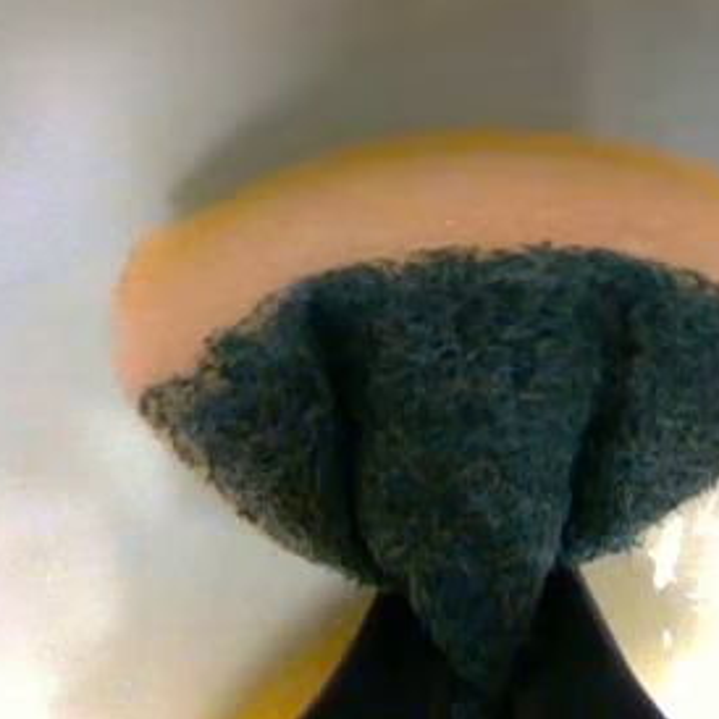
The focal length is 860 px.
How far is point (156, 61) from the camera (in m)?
0.08
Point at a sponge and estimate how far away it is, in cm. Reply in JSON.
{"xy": [450, 342], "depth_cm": 8.1}
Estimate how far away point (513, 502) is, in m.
0.08
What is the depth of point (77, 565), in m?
0.09
